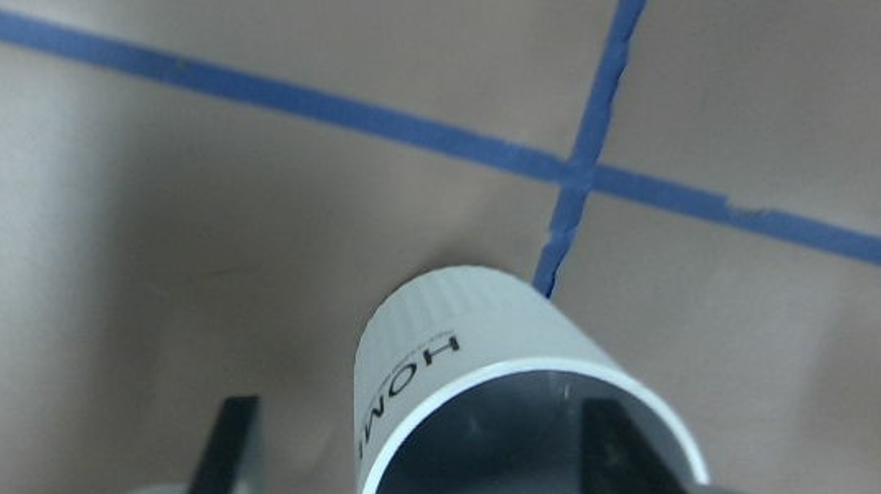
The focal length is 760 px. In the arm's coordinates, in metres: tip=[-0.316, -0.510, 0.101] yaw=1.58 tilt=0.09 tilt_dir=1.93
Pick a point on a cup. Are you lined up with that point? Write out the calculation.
Cup: pixel (476, 376)
Spot straight below the gripper: (405, 399)
Offset right in the image ~ 0.016 m
Offset up in the image ~ 0.007 m
Image right, in the arm's axes = (cos(yaw), sin(yaw)) = (cos(1.58), sin(1.58)) = (-0.009, 1.000)
Image up, in the arm's axes = (-sin(yaw), cos(yaw)) = (-1.000, -0.009)
Move = offset right * image right + offset up * image up = 0.016 * (-0.009, 1.000) + 0.007 * (-1.000, -0.009) = (-0.007, 0.016) m
Target = tip + move = (-0.316, -0.510) + (-0.007, 0.016) = (-0.323, -0.494) m
Distance to move = sqrt((-0.007)**2 + 0.016**2) = 0.017 m
Lined up (within 0.02 m)? 0.017 < 0.02, so yes
